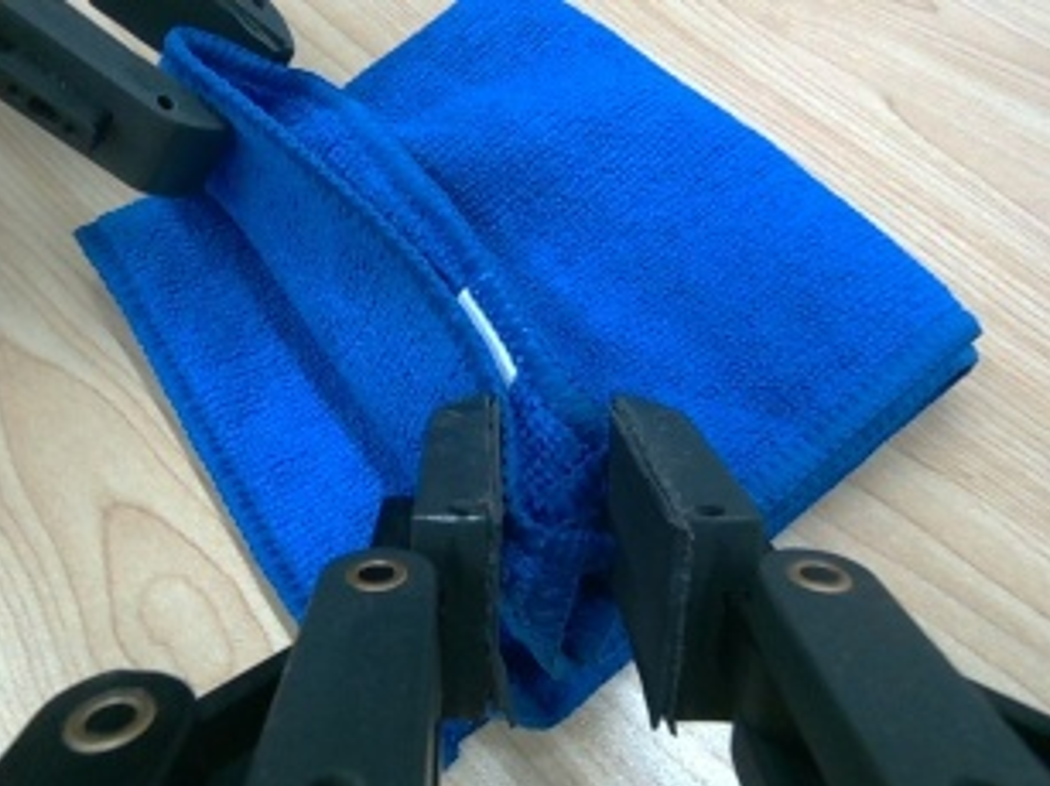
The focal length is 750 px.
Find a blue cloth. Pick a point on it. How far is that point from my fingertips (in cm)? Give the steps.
Where the fingertips would meet: at (546, 452), depth: about 11.2 cm
Blue cloth: at (501, 223), depth: about 16.3 cm
Forward = object depth - fingertip depth = 16.3 - 11.2 = 5.1 cm
Right of the fingertips: about -0.6 cm
Down from the fingertips: about -4.7 cm
Total distance = sqrt(forward^2 + right^2 + down^2) = sqrt(5.1^2 + (-0.6)^2 + (-4.7)^2) = 7.0 cm
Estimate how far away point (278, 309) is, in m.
0.163
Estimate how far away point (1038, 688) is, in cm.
13.0
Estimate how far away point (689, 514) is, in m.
0.071
